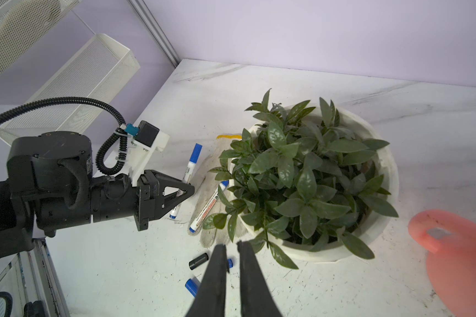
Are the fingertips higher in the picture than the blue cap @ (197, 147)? No
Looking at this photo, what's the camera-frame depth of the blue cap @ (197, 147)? 36.1 cm
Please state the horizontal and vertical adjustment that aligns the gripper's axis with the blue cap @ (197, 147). Left by 5.9 cm, then down by 7.7 cm
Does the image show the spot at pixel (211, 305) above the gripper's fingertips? No
